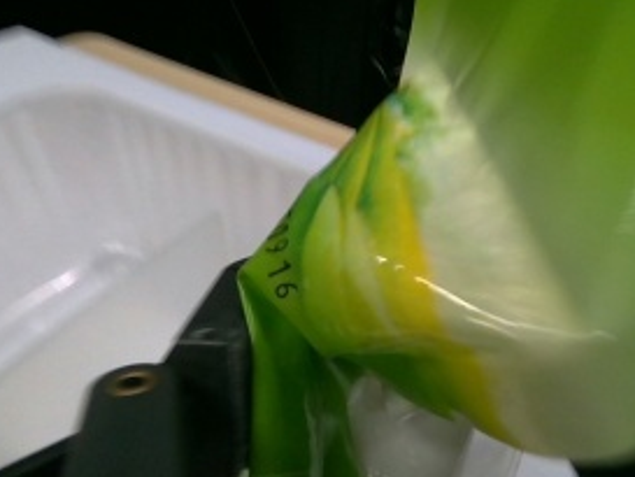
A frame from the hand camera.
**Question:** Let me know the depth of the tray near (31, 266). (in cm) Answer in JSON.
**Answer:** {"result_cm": 25.5}

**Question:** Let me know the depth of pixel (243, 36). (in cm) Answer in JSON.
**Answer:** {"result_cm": 139.1}

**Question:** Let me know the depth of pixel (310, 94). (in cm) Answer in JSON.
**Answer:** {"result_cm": 144.4}

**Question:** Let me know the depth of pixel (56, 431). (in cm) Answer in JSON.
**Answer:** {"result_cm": 20.9}

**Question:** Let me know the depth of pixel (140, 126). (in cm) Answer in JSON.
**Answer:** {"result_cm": 23.7}

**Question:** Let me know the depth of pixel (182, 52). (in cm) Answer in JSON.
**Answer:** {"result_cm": 137.1}

